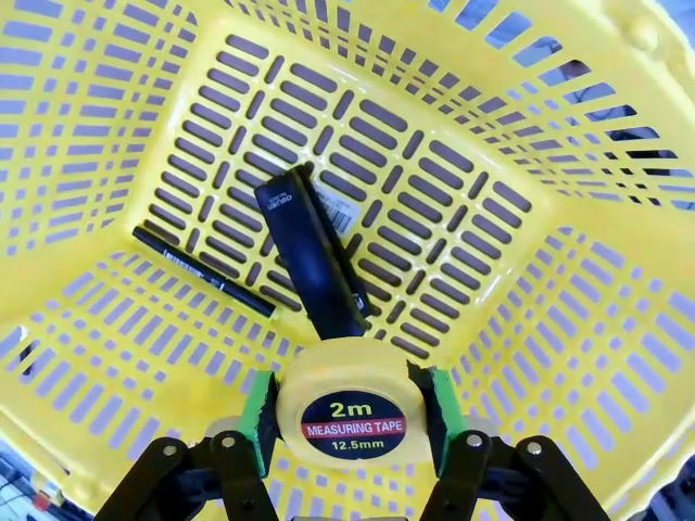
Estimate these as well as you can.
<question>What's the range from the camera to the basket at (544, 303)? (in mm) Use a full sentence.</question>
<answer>The camera depth at the basket at (544, 303) is 230mm.</answer>
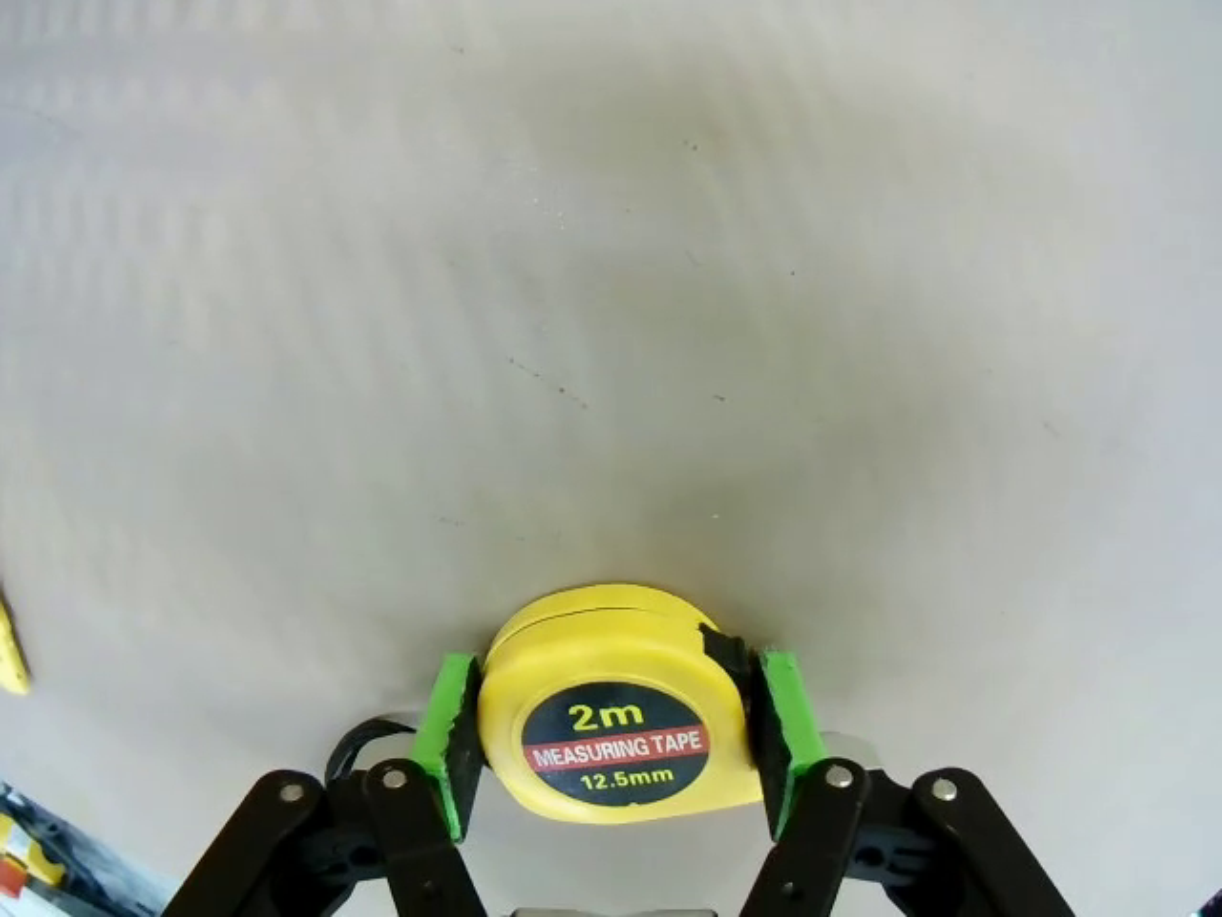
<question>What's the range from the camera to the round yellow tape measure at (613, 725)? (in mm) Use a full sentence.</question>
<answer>The camera depth at the round yellow tape measure at (613, 725) is 120mm.</answer>
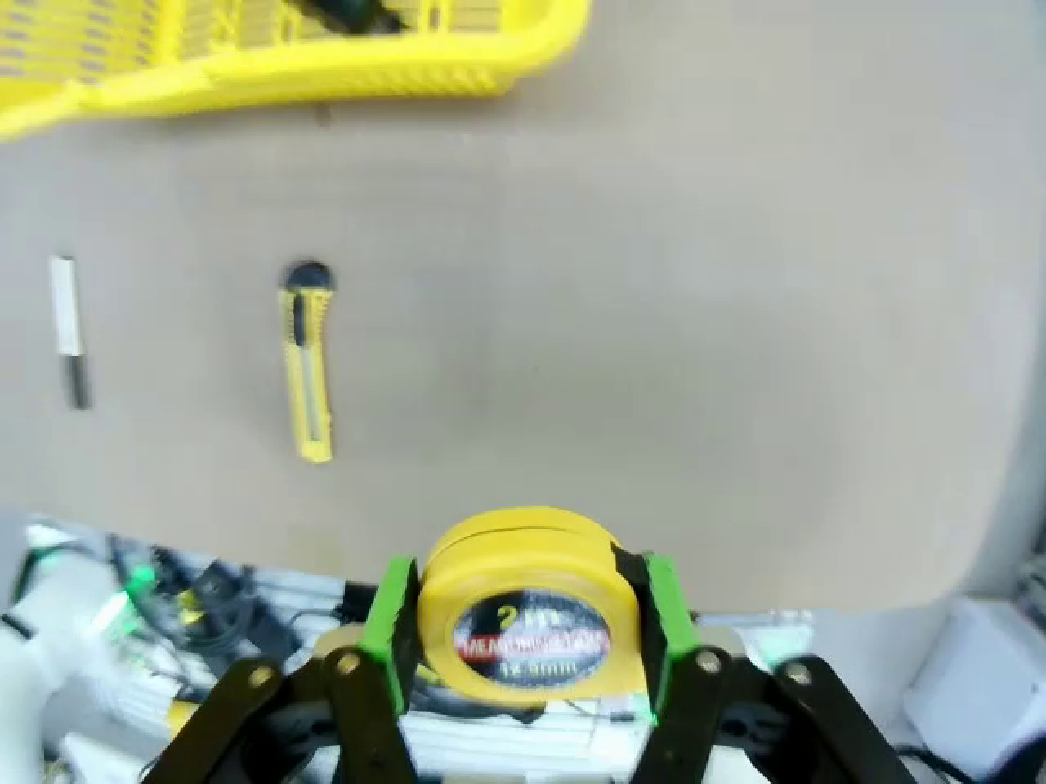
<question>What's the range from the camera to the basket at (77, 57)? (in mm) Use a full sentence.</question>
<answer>The camera depth at the basket at (77, 57) is 258mm.</answer>
